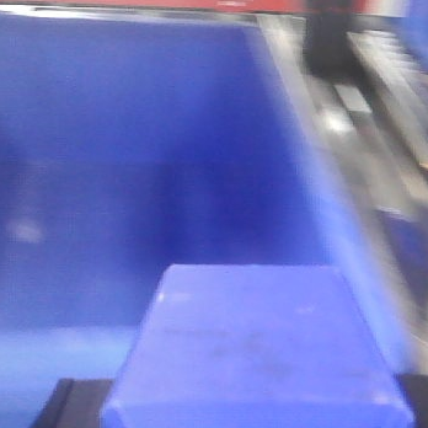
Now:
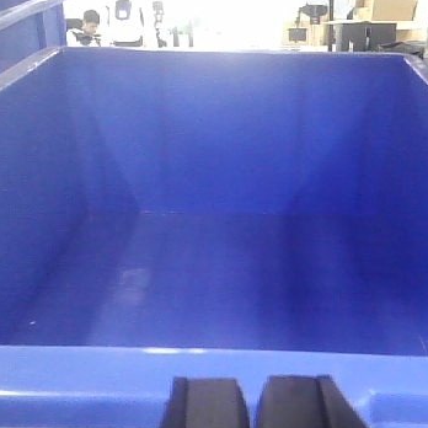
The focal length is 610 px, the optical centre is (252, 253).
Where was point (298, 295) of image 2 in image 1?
[170, 241]
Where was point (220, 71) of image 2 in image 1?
[93, 35]
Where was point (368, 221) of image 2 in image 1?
[234, 167]
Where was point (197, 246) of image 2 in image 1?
[82, 196]
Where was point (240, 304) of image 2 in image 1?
[120, 251]
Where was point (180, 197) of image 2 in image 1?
[64, 147]
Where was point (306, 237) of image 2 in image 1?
[180, 184]
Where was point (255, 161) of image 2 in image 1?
[131, 115]
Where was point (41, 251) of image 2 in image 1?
out of view
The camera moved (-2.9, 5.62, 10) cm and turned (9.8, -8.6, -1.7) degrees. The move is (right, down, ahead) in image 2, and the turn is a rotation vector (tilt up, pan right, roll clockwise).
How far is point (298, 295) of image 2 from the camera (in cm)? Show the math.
Same point in image 1: (170, 241)
Lens distortion: small
Corrected for the turn = (170, 241) rotated by (-9.8, 8.6, 1.7) degrees = (261, 345)
Shift in y = 345 - 295 = 50 px
Pixels from centre = 345 - 253 = 92 px
Depth = (focal length * move down - pixels from centre * move ahead) / shift = (610 * 5.62 - 92 * 10) / 50 = (3428.2 - 920) / 50 = 2508.2 / 50 = 50.2 cm
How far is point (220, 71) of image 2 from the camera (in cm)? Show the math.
Same point in image 1: (93, 35)
Lens distortion: small
Corrected for the turn = (93, 35) rotated by (-9.8, 8.6, 1.7) degrees = (197, 148)
Shift in y = 148 - 71 = 77 px
Pixels from centre = 148 - 253 = -105 px
Depth = (focal length * move down - pixels from centre * move ahead) / shift = (610 * 5.62 - (-105) * 10) / 77 = (3428.2 - (-1050)) / 77 = 4478.2 / 77 = 58.2 cm
